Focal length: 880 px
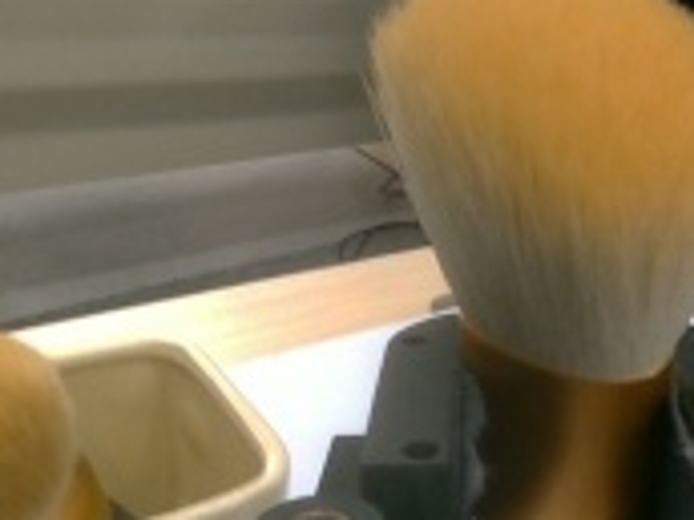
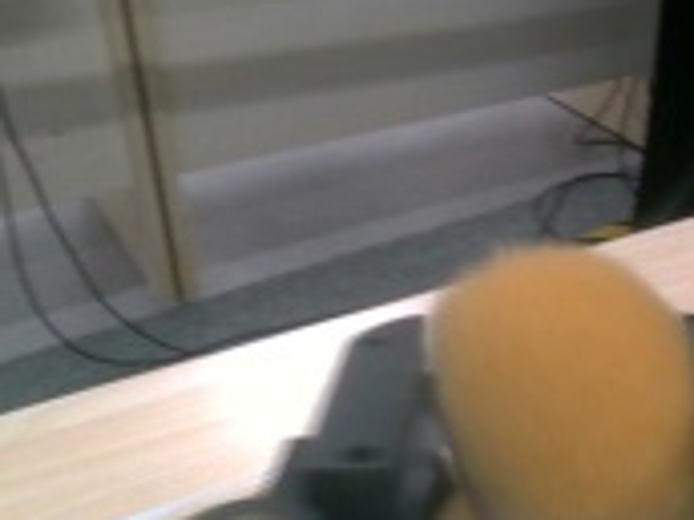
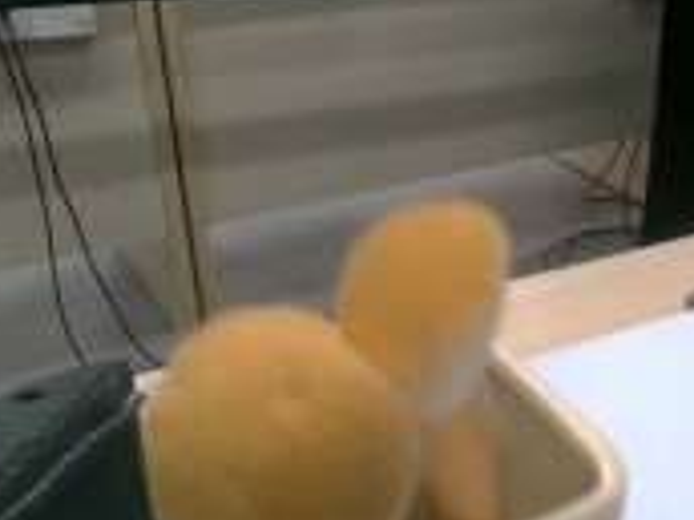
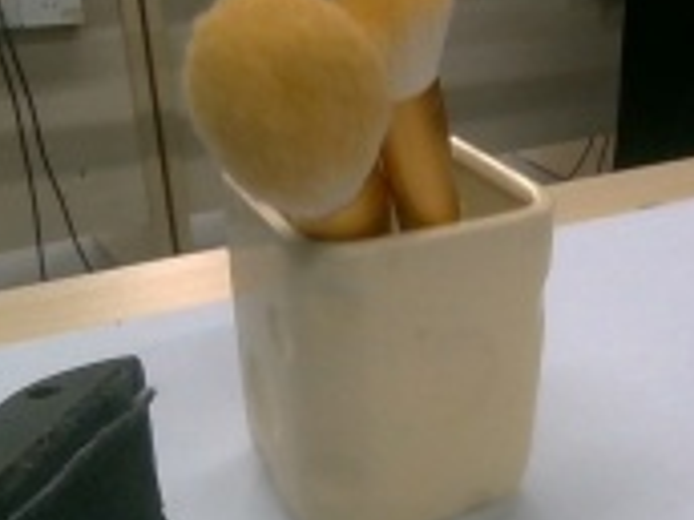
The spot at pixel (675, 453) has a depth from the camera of 31.1 cm.
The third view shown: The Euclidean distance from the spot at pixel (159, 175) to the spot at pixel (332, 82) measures 33.4 cm.
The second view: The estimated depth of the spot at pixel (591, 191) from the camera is 195.9 cm.
